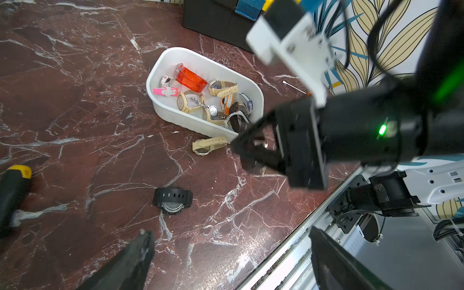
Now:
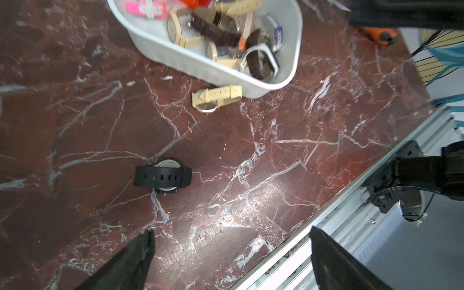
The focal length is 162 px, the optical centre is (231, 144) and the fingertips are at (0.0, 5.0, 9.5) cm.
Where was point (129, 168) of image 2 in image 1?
[144, 196]
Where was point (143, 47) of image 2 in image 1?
[161, 113]
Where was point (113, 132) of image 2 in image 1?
[135, 169]
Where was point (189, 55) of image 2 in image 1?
[191, 118]
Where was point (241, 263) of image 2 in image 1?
[230, 278]
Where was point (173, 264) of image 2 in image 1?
[173, 277]
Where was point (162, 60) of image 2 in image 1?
[173, 121]
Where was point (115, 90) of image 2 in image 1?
[139, 140]
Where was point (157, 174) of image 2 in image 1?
[171, 192]
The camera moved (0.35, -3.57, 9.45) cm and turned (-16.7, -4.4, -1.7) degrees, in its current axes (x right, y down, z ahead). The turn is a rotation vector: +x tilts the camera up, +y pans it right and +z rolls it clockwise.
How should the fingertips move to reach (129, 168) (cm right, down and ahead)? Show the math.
Match in image 1: (144, 196)
Lens distortion: small
Without the rotation = (144, 196) rotated by (16.7, 4.4, 1.7) degrees = (162, 144)
Disparity in x = 162 - 129 = 33 px
Pixels from centre = 162 - 231 = -69 px
Depth = (focal length * move right - pixels from centre * move ahead) / disparity = (162 * 0.35 - (-69) * 9.45) / 33 = (56.7 - (-652.05)) / 33 = 708.75 / 33 = 21.5 cm
Right of the camera ~ -13.5 cm
Down from the camera ~ 3.0 cm
Offset = (right, down, depth) - fingertips = (-13.5, 3.0, 21.5) - (0.0, 5.0, 9.5) = (-13.5, -2.0, 12.0) cm
If I closed now, would that point be between the fingertips? no
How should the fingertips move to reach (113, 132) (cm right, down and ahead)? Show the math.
Match in image 1: (135, 169)
Lens distortion: small
Without the rotation = (135, 169) rotated by (16.7, 4.4, 1.7) degrees = (151, 119)
Disparity in x = 151 - 113 = 38 px
Pixels from centre = 151 - 231 = -80 px
Depth = (focal length * move right - pixels from centre * move ahead) / disparity = (162 * 0.35 - (-80) * 9.45) / 38 = (56.7 - (-756)) / 38 = 812.7 / 38 = 21.4 cm
Right of the camera = (x - centre x) * depth / focal length = (113 - 231) * 21.4 / 162 = -15.6 cm
Down from the camera = (y - centre y) * depth / focal length = (132 - 144) * 21.4 / 162 = -1.6 cm
Offset = (right, down, depth) - fingertips = (-15.6, -1.6, 21.4) - (0.0, 5.0, 9.5) = (-15.6, -6.6, 11.9) cm
If I closed now, would that point be between the fingertips? no
